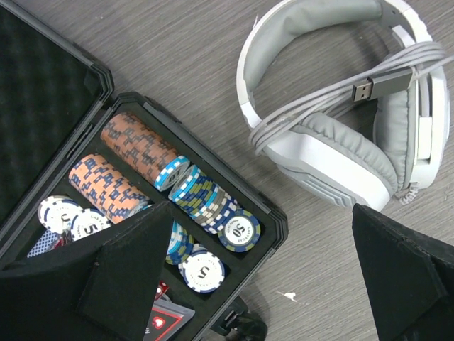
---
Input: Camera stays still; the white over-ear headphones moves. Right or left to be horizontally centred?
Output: left
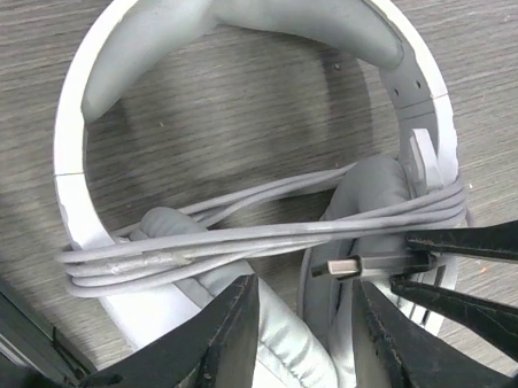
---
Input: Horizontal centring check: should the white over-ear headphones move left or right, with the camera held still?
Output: right
